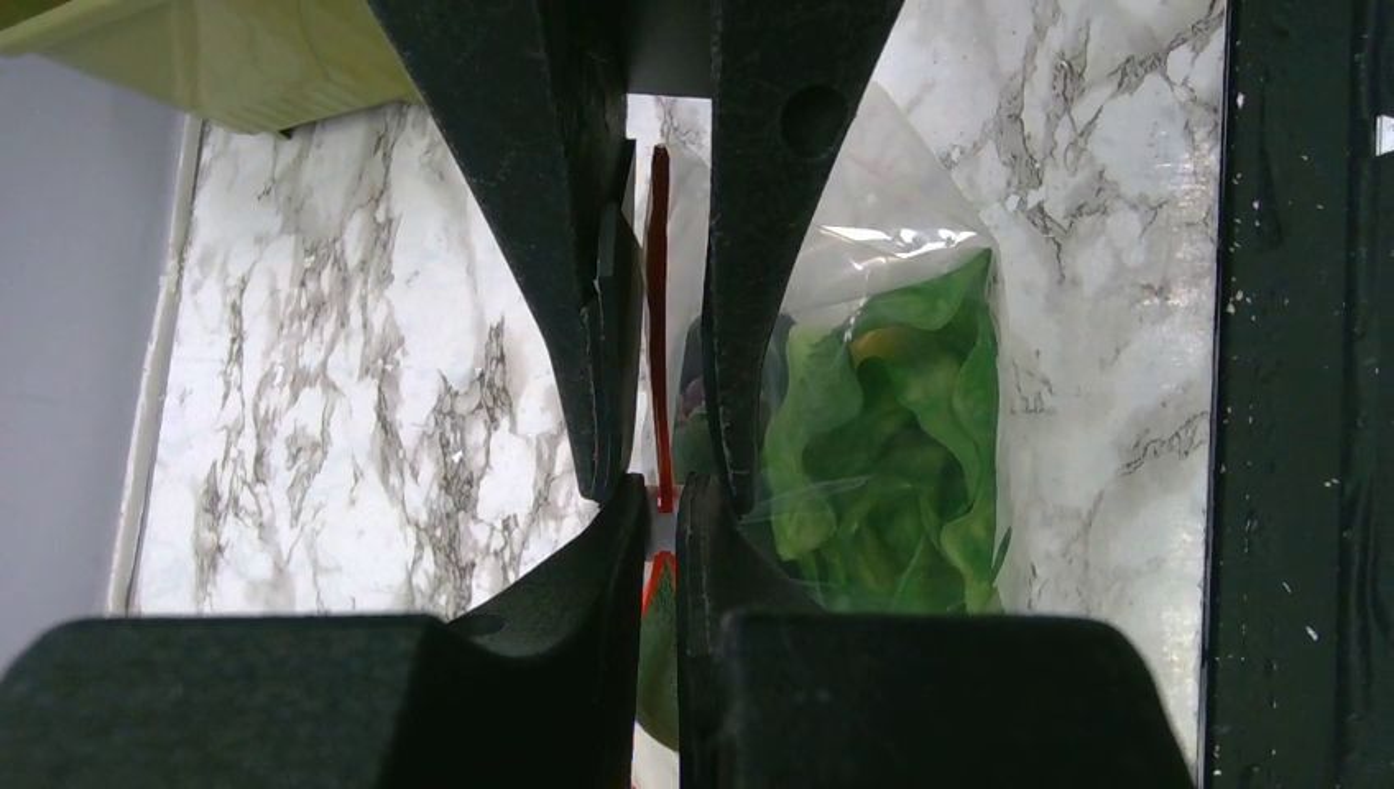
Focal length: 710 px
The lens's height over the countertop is 35.9 centimeters.
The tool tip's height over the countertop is 22.2 centimeters.
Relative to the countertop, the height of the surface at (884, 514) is 16.5 centimeters.
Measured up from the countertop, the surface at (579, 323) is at 26.9 centimeters.
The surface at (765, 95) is 28.5 centimeters above the countertop.
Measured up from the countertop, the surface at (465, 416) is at 0.0 centimeters.
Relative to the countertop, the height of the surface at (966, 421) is 16.5 centimeters.
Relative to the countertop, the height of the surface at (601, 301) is 26.7 centimeters.
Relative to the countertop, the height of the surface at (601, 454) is 24.8 centimeters.
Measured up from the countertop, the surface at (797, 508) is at 17.7 centimeters.
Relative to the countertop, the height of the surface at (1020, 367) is 0.0 centimeters.
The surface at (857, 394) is 18.4 centimeters above the countertop.
